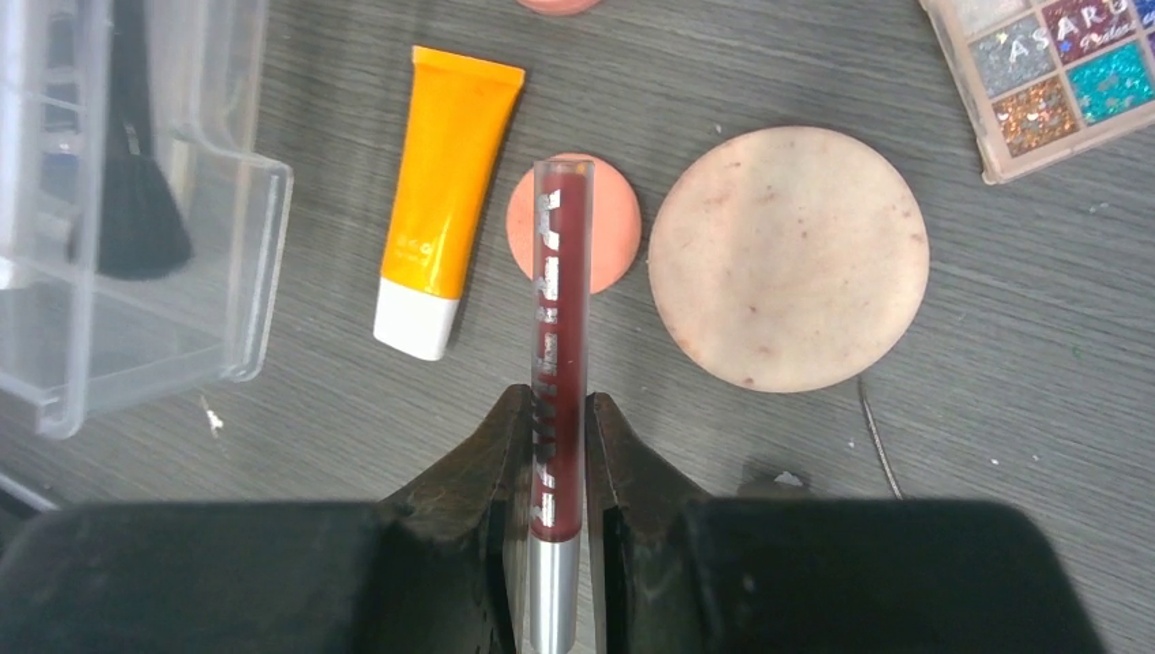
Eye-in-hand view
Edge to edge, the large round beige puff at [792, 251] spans 9 cm.
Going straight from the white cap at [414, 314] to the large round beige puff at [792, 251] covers 14 cm.
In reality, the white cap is 3 cm wide.
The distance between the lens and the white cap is 23 cm.
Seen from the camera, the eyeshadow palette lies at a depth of 17 cm.
